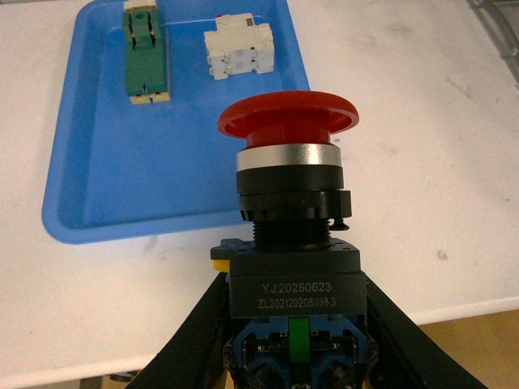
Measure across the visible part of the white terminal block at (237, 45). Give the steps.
True size ≈ 7.4 cm
Edge pixels: (206, 50), (272, 40)
Size in the image = √((272 - 206)² + (50 - 40)²) = 67 px
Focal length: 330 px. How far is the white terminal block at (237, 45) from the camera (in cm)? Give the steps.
Depth = focal length × true size / size in the image = 330 × 7.4 / 67 = 36.4 cm
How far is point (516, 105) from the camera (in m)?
0.38
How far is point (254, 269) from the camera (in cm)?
7.2
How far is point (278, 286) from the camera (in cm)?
7.1
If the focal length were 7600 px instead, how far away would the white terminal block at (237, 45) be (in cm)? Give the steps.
Depth = focal length × true size / size in the image = 7600 × 7.4 / 67 = 839.4 cm
